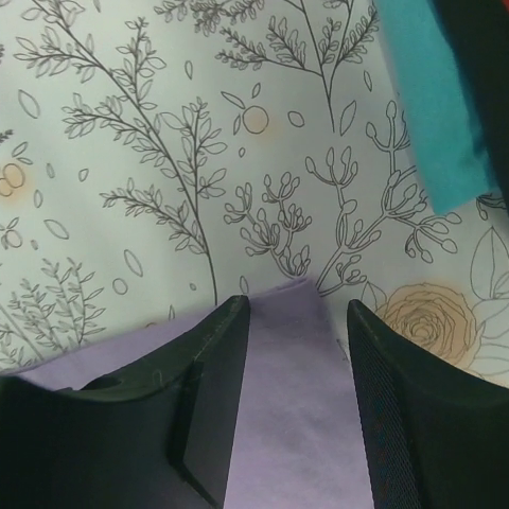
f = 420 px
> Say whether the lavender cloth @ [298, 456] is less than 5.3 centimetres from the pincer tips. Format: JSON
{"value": false}
